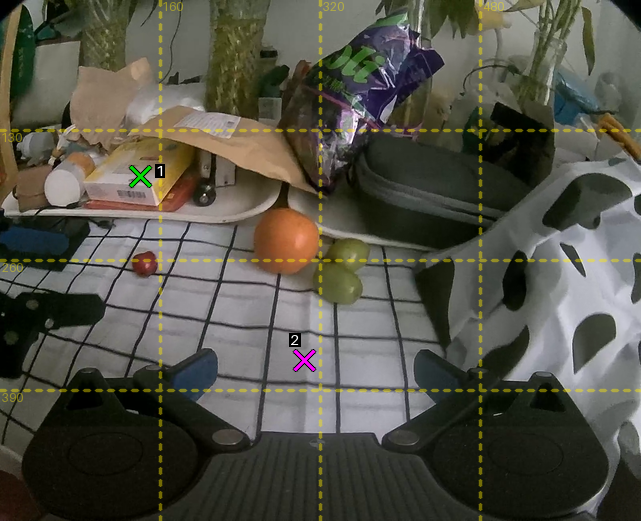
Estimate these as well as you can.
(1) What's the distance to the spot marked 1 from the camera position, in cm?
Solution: The camera is 26.5 cm from the spot marked 1.
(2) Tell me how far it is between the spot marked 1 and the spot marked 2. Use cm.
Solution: I'd say 25.1 cm.
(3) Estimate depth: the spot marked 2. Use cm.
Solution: Roughly 19.2 cm.
